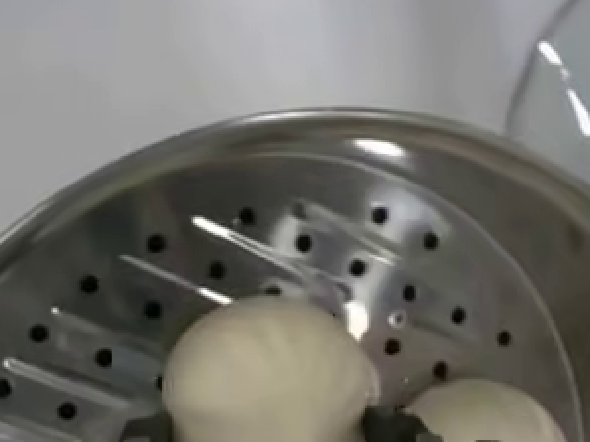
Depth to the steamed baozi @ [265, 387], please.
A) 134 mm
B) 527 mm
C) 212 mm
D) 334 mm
C

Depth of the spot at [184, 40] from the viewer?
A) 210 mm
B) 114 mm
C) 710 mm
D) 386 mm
D

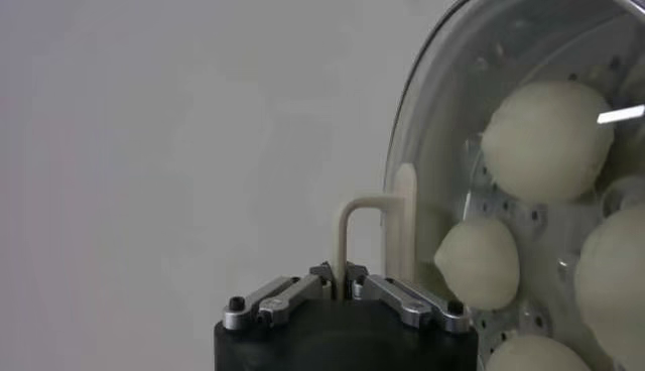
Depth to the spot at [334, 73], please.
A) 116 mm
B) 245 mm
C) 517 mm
C

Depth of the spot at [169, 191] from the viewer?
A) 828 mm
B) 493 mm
B

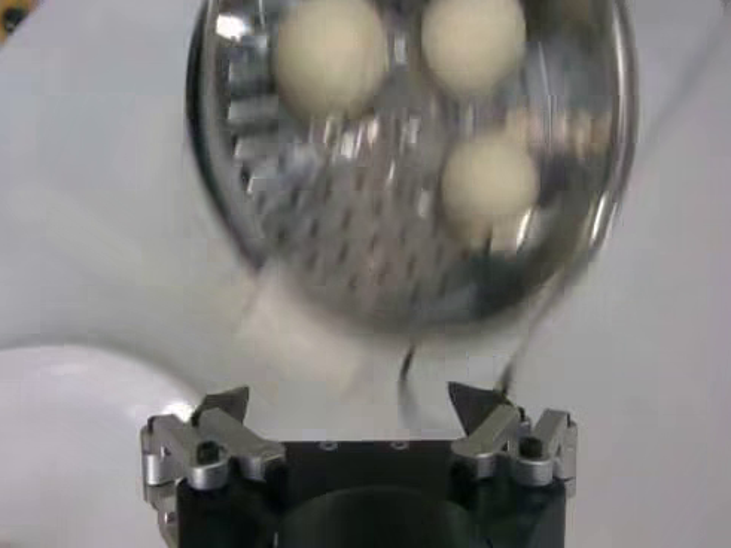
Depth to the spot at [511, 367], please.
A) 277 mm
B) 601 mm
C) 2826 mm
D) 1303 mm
B

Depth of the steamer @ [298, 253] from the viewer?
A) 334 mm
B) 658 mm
A

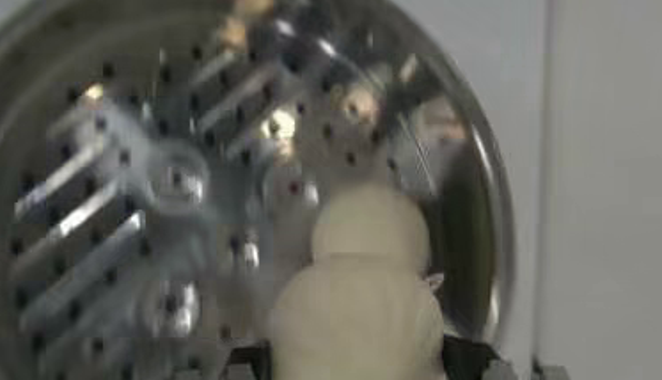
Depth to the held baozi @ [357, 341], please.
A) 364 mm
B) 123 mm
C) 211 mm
C

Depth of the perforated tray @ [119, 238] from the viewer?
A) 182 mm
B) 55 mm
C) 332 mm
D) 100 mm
C

